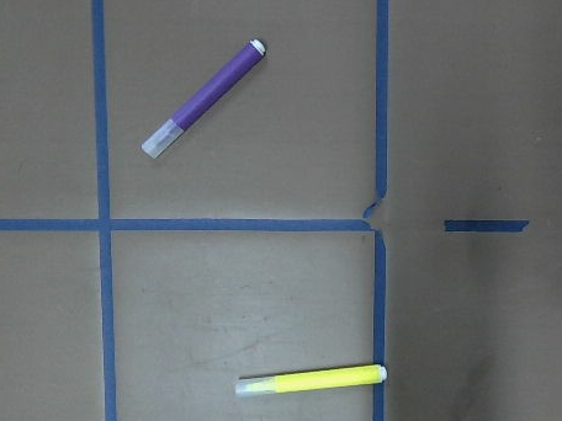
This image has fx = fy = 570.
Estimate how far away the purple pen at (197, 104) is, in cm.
48.3
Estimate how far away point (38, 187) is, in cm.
49.1
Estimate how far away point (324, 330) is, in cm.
50.6
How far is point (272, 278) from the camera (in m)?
0.501
